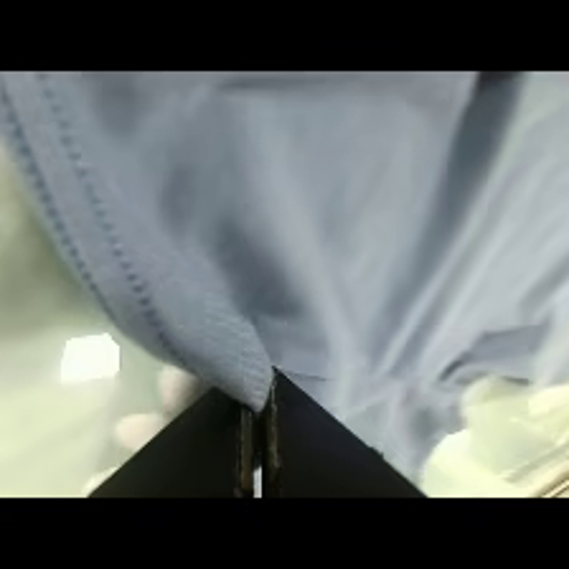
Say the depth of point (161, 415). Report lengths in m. 0.187 m
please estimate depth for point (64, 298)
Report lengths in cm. 14.6 cm
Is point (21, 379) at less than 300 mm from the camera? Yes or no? yes
